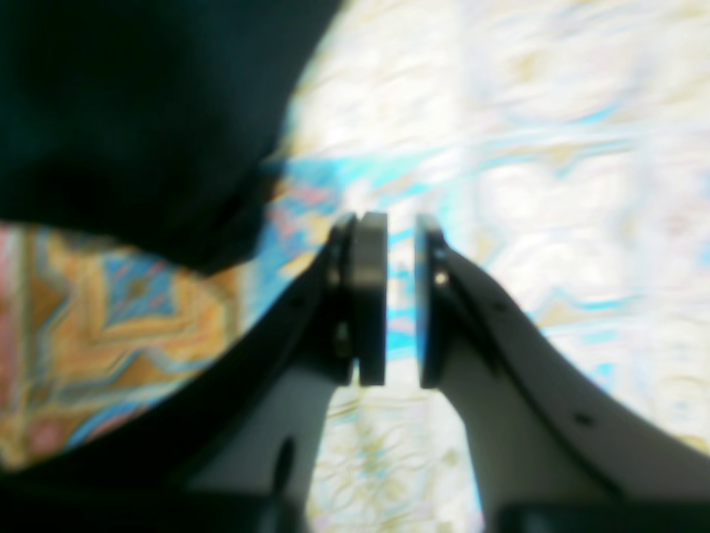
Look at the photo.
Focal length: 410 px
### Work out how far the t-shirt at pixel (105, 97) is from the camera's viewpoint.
Approximately 6.8 inches

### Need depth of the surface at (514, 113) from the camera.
Approximately 6.9 inches

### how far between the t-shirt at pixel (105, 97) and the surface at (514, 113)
Approximately 6.7 inches

